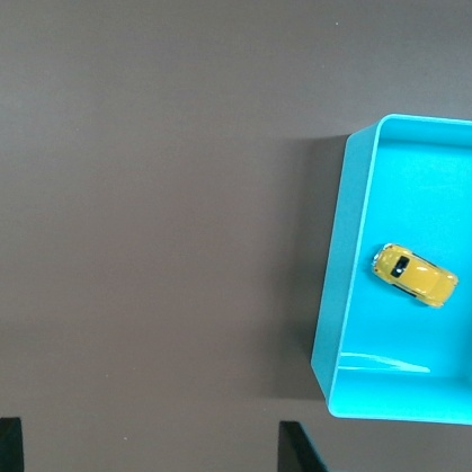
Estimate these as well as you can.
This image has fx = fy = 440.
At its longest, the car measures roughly 10.0 cm.
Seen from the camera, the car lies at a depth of 51.3 cm.
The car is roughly 4.4 cm across.
